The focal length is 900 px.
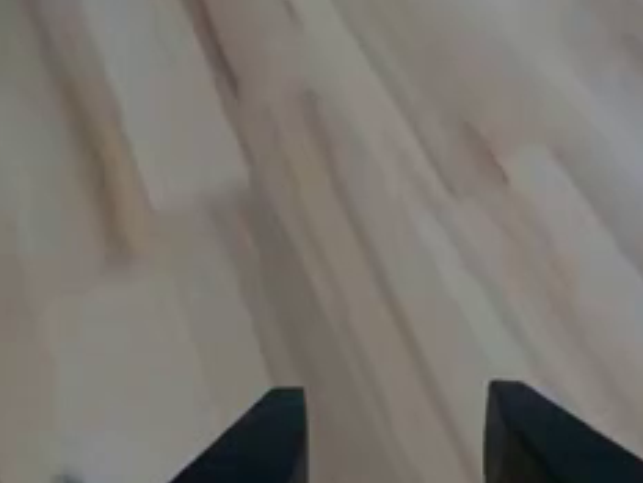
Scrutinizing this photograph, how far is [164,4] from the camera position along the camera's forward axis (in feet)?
1.413

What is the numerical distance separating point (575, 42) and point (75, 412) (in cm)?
27.4

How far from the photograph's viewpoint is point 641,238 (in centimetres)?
34.1

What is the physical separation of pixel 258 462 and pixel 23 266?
0.879 ft

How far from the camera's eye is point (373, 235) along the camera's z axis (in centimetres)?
34.1

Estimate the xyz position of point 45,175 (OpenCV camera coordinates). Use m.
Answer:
(-0.111, -0.027, 0.358)

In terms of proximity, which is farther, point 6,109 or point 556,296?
point 6,109

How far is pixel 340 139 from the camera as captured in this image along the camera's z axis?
37.4cm

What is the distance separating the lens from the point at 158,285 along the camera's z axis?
32.4 centimetres

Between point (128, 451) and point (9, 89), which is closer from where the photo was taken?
point (128, 451)

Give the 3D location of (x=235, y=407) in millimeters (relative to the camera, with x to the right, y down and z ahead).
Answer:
(-28, 54, 293)

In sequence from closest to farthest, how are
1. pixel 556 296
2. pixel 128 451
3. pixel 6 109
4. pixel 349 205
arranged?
pixel 128 451 < pixel 556 296 < pixel 349 205 < pixel 6 109

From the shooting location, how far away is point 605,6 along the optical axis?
431 mm

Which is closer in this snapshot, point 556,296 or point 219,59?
point 556,296

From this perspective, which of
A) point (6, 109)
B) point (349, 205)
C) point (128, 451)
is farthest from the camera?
point (6, 109)

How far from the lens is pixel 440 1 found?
43.3 centimetres

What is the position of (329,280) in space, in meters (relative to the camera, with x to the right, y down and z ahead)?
(0.003, 0.014, 0.327)

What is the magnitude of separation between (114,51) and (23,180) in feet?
0.277

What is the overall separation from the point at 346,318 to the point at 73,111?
156 mm

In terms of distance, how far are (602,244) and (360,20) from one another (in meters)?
0.160

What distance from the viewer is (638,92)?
394 mm

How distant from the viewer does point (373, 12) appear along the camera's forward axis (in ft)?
1.401

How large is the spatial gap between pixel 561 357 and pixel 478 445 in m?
0.046
